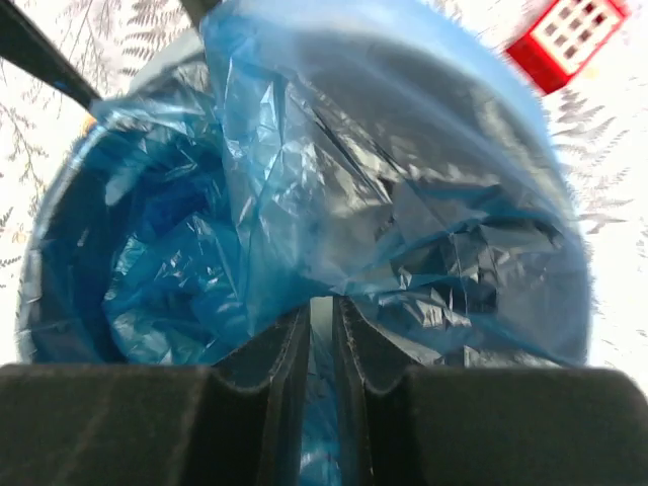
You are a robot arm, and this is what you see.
Please report the distance between the lens and the spot at pixel (166, 218). (in cm)
Answer: 15.9 centimetres
Can you see whether the spot at pixel (369, 366) or the spot at pixel (37, 246) is farther from the camera?
Answer: the spot at pixel (37, 246)
Of the spot at pixel (124, 319) and the spot at pixel (596, 18), which has the smaller depth?
Answer: the spot at pixel (124, 319)
Find the depth of the spot at pixel (85, 51). (in cm)
Answer: 34.4 centimetres
